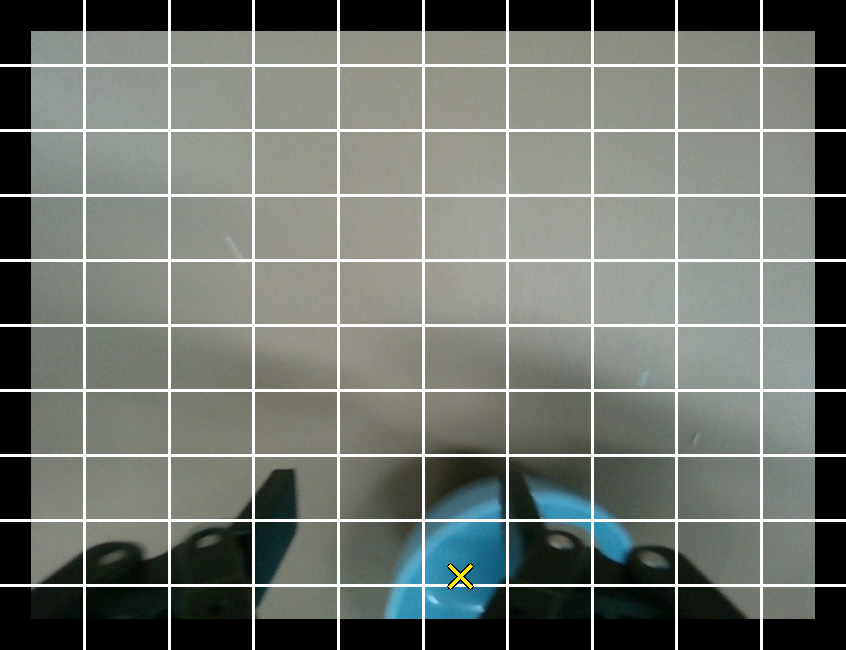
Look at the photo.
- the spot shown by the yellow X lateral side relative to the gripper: right
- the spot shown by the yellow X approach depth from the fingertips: 2.9 in
